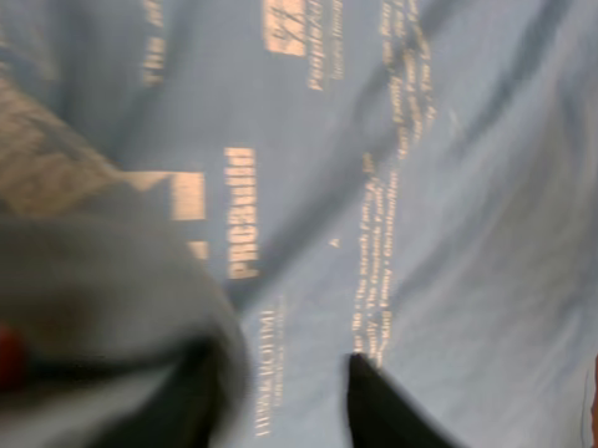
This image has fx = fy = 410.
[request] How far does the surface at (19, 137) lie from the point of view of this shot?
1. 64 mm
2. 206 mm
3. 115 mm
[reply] 3
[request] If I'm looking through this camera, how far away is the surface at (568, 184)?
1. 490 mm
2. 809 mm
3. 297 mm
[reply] 3
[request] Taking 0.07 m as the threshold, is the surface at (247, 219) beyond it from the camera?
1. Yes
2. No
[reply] 1
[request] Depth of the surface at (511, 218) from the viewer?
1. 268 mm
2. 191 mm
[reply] 1
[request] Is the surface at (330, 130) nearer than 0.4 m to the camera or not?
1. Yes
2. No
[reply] 1
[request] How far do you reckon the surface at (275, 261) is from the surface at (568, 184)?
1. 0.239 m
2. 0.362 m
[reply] 1
